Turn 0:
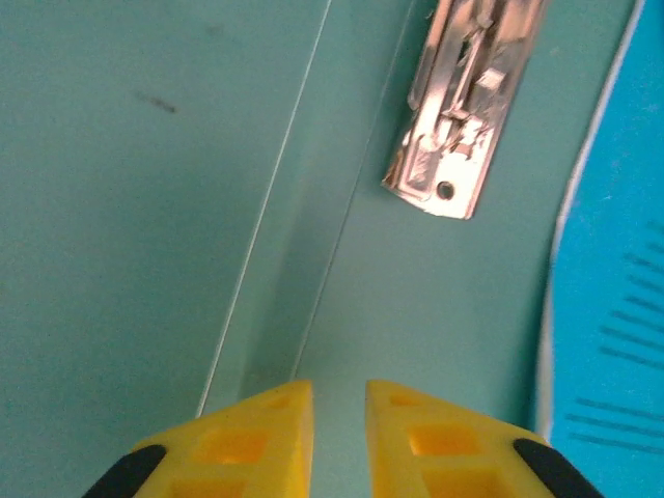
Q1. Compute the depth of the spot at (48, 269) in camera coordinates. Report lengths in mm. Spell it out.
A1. Eighty-five millimetres

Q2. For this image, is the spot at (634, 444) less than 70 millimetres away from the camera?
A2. No

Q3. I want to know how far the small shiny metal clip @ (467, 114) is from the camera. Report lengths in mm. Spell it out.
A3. One hundred three millimetres

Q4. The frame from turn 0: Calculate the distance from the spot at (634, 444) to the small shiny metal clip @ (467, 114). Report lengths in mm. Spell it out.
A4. One hundred fifty-one millimetres

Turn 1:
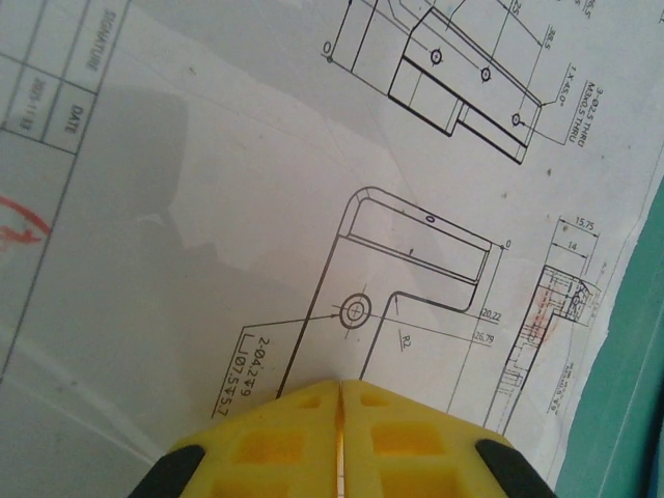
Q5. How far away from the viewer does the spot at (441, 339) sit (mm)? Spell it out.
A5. One hundred five millimetres

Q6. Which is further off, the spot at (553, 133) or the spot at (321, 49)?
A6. The spot at (553, 133)

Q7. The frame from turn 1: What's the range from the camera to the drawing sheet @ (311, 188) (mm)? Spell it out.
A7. Eighty millimetres

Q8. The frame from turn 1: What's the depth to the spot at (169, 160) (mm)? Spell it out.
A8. Sixty-seven millimetres

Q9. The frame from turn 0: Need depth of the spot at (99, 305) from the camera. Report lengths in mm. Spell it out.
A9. Eighty-nine millimetres

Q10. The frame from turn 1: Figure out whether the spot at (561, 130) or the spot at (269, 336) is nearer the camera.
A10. The spot at (269, 336)

